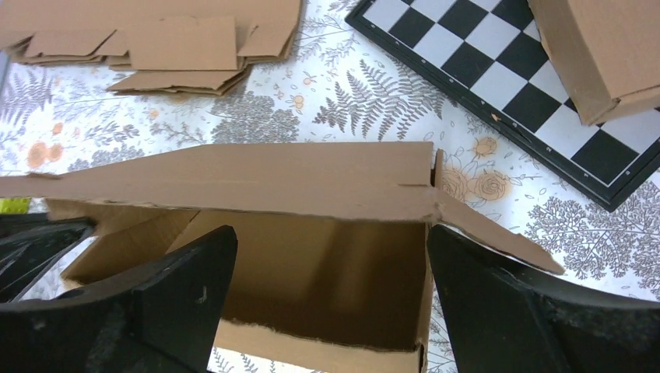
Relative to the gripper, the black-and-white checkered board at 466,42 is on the right.
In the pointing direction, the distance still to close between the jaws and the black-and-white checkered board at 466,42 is 23.9 cm.
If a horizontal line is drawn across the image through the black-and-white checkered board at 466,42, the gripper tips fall below it.
